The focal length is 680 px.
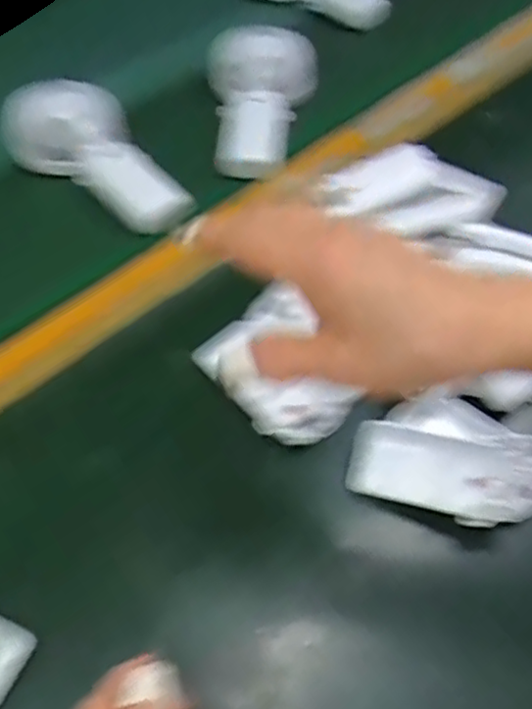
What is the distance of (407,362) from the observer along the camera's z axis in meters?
0.25

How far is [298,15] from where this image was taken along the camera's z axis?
2.722 ft

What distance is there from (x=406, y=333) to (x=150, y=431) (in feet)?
0.74

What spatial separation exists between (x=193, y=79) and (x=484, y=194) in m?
0.31

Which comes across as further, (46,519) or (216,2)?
(216,2)

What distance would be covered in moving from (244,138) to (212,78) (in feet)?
0.36

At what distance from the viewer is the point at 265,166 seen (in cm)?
58.4

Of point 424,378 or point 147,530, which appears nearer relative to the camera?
point 424,378

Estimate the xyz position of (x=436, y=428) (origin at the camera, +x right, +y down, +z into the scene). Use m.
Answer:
(0.107, 0.046, 0.426)

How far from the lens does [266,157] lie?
1.910 ft

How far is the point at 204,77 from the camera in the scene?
662 mm

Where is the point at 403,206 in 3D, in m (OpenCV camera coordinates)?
(0.110, -0.119, 0.540)

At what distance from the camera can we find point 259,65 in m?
0.63

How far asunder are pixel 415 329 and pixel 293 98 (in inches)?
18.56

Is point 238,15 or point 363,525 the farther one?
point 238,15

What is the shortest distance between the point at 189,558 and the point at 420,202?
0.33m

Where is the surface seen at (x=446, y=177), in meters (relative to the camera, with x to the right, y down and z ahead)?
(0.148, -0.145, 0.552)

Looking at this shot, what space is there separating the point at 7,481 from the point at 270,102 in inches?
15.90

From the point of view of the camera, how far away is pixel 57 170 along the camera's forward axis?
1.863ft

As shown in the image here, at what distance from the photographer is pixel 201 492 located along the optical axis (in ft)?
1.38

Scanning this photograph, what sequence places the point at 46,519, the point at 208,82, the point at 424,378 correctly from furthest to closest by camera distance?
1. the point at 208,82
2. the point at 46,519
3. the point at 424,378

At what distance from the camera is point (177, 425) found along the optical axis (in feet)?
1.40

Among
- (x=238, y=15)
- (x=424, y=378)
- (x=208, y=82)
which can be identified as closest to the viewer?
(x=424, y=378)
